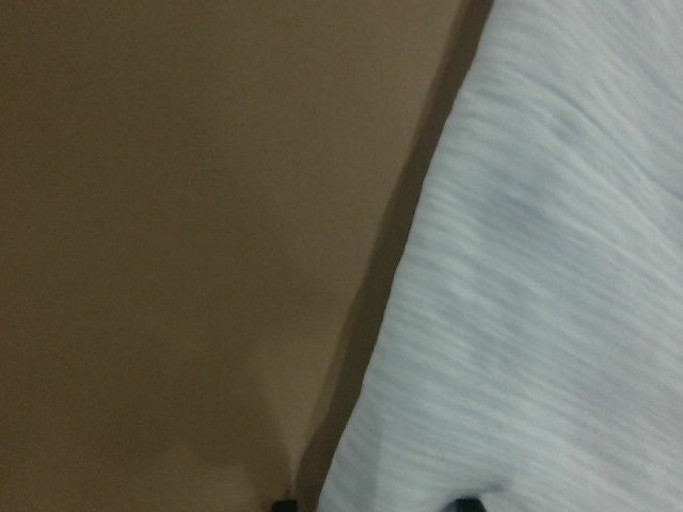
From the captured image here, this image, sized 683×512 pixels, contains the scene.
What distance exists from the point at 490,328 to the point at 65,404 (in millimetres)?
123

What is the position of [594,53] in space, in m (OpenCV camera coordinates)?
(0.079, -0.064, 0.154)

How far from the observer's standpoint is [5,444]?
0.136 m

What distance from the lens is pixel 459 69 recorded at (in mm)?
154

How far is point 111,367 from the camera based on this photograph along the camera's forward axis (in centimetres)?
14.0

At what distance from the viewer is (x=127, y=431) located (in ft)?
0.461

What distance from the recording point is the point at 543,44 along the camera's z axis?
0.490 feet

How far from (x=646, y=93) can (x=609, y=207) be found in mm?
40

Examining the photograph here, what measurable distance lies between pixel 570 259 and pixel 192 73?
12.5cm

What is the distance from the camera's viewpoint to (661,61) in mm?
160

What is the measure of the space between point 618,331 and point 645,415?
2.9 centimetres

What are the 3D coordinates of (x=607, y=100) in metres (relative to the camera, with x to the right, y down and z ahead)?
(0.083, -0.049, 0.154)

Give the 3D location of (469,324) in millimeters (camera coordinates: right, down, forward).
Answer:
(37, 19, 146)

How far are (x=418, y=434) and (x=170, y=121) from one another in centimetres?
11.3

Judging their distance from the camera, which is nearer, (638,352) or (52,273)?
(52,273)

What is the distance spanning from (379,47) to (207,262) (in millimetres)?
82

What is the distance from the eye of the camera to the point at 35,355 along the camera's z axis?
137mm

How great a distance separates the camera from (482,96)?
14.5 centimetres

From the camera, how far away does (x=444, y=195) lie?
0.474ft
